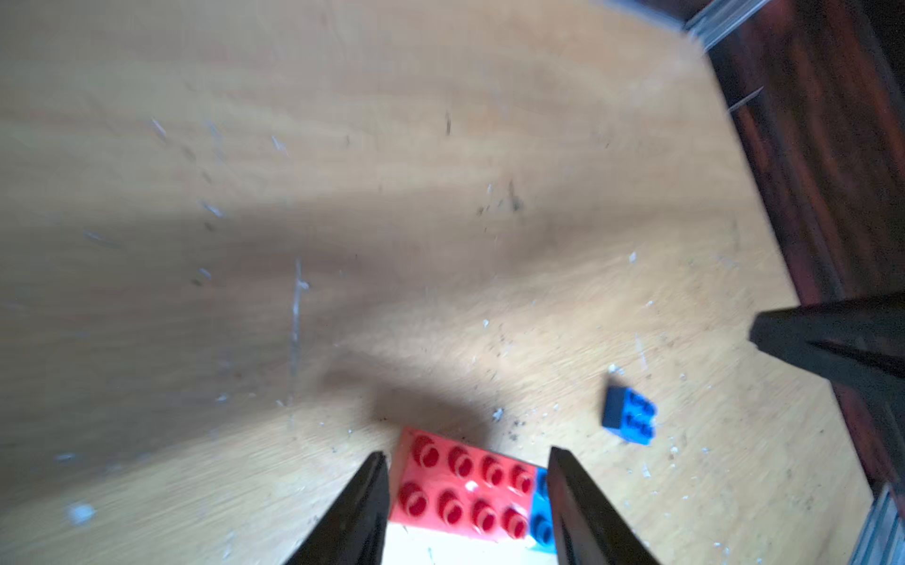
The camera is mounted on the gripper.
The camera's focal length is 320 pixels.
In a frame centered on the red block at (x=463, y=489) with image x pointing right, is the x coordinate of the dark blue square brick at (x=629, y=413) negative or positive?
positive
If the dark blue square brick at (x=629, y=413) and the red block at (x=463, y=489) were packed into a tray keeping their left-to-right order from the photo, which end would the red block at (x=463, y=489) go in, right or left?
left
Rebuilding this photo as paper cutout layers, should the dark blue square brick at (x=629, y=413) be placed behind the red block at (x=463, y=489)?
yes
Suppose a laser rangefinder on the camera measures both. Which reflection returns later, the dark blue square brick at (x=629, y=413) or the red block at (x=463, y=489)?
the dark blue square brick
